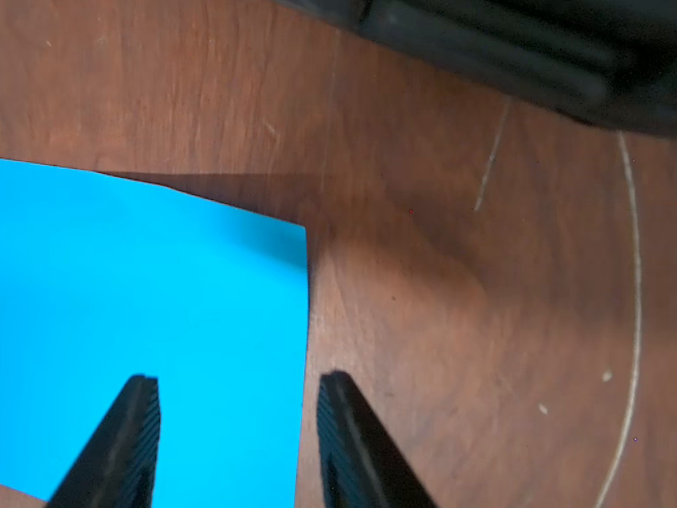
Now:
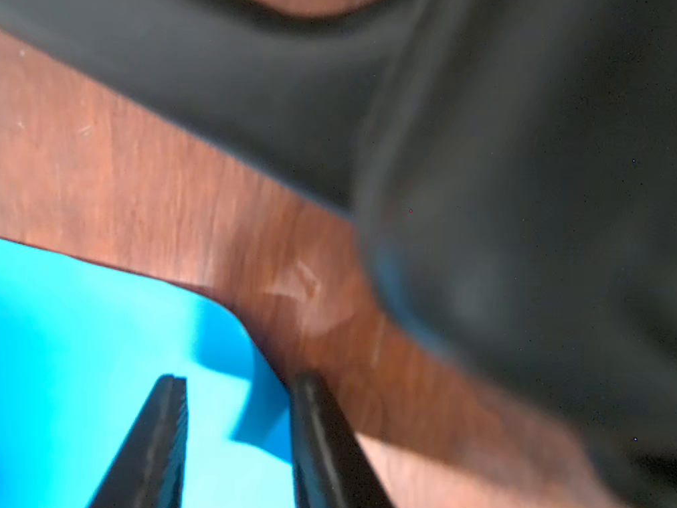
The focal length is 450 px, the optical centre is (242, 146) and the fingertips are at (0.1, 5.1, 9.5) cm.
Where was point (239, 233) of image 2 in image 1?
[219, 104]
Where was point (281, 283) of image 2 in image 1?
[252, 141]
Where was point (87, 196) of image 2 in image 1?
[102, 93]
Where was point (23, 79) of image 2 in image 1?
[51, 7]
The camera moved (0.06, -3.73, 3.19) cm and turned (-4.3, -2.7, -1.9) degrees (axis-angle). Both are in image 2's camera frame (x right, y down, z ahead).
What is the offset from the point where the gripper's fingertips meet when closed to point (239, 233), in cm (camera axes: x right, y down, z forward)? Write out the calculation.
Same point in image 1: (219, 104)
Lens distortion: small
Without the rotation = (219, 104) rotated by (4.3, 2.7, 1.9) degrees = (242, 69)
Shift in y = 69 - 233 = -164 px
Pixels from centre = 69 - 146 = -77 px
Depth = (focal length * move down - pixels from centre * move ahead) / shift = (450 * (-3.73) - (-77) * 3.19) / (-164) = (-1678.5 - (-245.63)) / (-164) = -1432.87 / (-164) = 8.7 cm
Right of the camera = (x - centre x) * depth / focal length = (239 - 242) * 8.7 / 450 = -0.1 cm
Down from the camera = (y - centre y) * depth / focal length = (233 - 146) * 8.7 / 450 = 1.7 cm
Offset = (right, down, depth) - fingertips = (-0.1, 1.7, 8.7) - (0.1, 5.1, 9.5) = (-0.2, -3.4, -0.8) cm
Between the fingers? no
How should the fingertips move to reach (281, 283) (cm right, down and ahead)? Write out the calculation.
Same point in image 1: (252, 141)
Lens distortion: small
Without the rotation = (252, 141) rotated by (4.3, 2.7, 1.9) degrees = (274, 108)
Shift in y = 108 - 283 = -175 px
Pixels from centre = 108 - 146 = -38 px
Depth = (focal length * move down - pixels from centre * move ahead) / shift = (450 * (-3.73) - (-38) * 3.19) / (-175) = (-1678.5 - (-121.22)) / (-175) = -1557.28 / (-175) = 8.9 cm
Right of the camera ≈ 0.8 cm
Down from the camera ≈ 2.5 cm
Offset = (right, down, depth) - fingertips = (0.8, 2.5, 8.9) - (0.1, 5.1, 9.5) = (0.7, -2.6, -0.6) cm
Between the fingers? no
